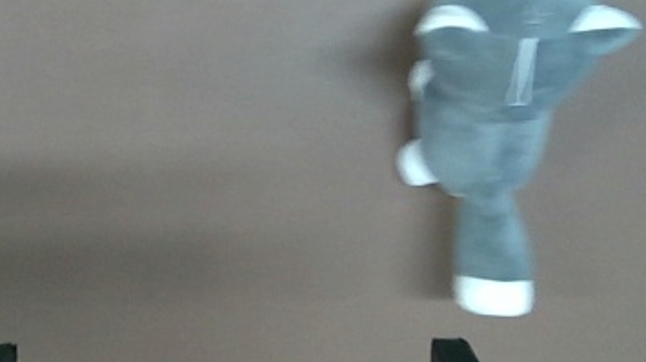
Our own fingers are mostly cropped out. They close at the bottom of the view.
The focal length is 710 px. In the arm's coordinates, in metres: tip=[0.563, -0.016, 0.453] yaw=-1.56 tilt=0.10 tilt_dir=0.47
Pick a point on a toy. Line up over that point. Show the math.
Toy: pixel (515, 31)
Spot straight below the gripper: (279, 152)
Gap right in the picture ≈ 0.159 m
Gap up in the picture ≈ 0.093 m
Picture right, in the arm's axes = (cos(yaw), sin(yaw)) = (cos(-1.56), sin(-1.56)) = (0.011, -1.000)
Picture up, in the arm's axes = (-sin(yaw), cos(yaw)) = (1.000, 0.011)
Move = gap right × picture right + gap up × picture up = 0.159 × (0.011, -1.000) + 0.093 × (1.000, 0.011) = (0.095, -0.158) m
Target = tip + move = (0.563, -0.016) + (0.095, -0.158) = (0.658, -0.174) m
Length of the move = √(0.095² + (-0.158)²) = 0.184 m
Already lined up (within 0.02 m)? 0.184 ≥ 0.02, so no
